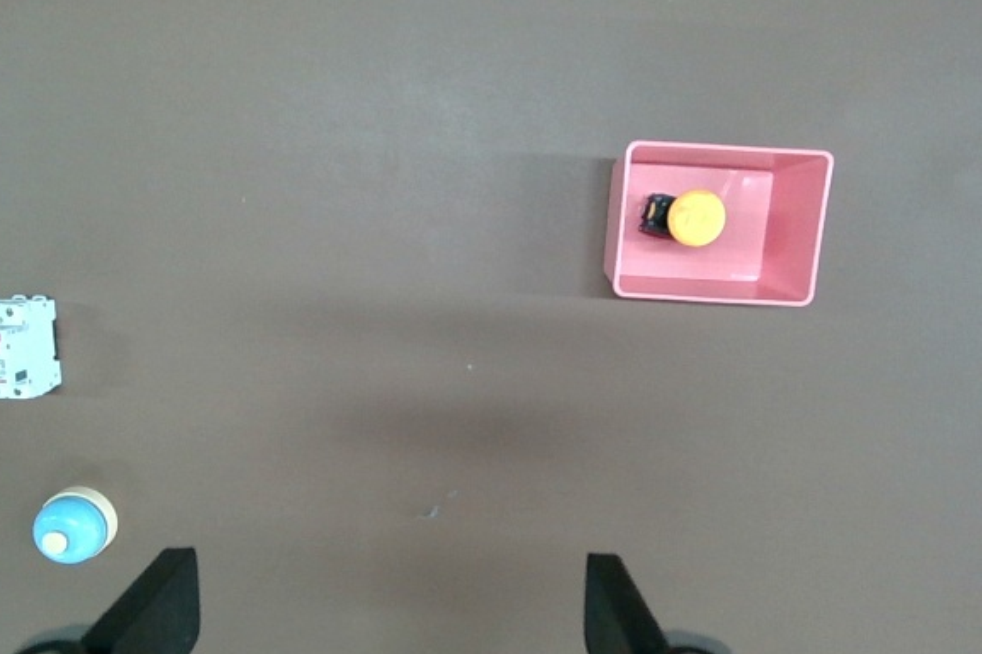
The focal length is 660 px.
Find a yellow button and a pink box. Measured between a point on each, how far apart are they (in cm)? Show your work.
Yellow button: at (696, 215), depth: about 44.9 cm
Pink box: at (771, 189), depth: about 52.1 cm
Difference across the image: about 9.4 cm
Depth difference = 52.1 - 44.9 = 7.2 cm
Total distance = sqrt(difference across the image^2 + depth difference^2) = sqrt(9.4^2 + 7.2^2) = 11.8 cm
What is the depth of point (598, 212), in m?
0.531
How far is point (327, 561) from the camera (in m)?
0.590
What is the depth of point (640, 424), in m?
0.562
